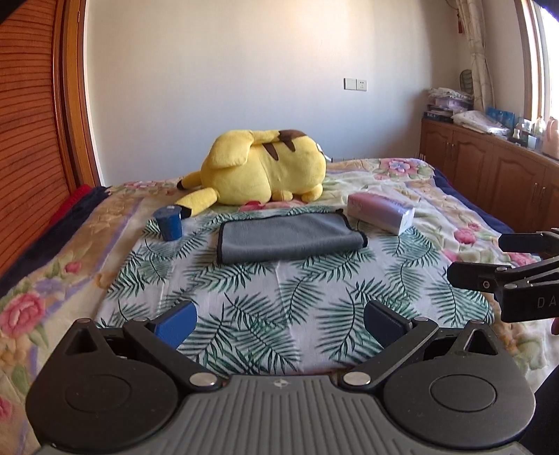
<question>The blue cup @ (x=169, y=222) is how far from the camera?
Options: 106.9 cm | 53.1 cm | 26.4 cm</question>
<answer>53.1 cm</answer>
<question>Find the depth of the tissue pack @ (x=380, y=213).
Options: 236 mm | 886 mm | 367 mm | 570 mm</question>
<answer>570 mm</answer>
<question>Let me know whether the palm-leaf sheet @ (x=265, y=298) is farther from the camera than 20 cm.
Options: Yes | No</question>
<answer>Yes</answer>
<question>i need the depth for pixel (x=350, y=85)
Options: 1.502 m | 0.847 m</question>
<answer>1.502 m</answer>
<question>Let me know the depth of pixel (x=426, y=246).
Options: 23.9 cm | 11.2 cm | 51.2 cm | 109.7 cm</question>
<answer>51.2 cm</answer>
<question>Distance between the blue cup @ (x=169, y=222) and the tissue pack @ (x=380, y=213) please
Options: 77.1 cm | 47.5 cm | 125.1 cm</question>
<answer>47.5 cm</answer>
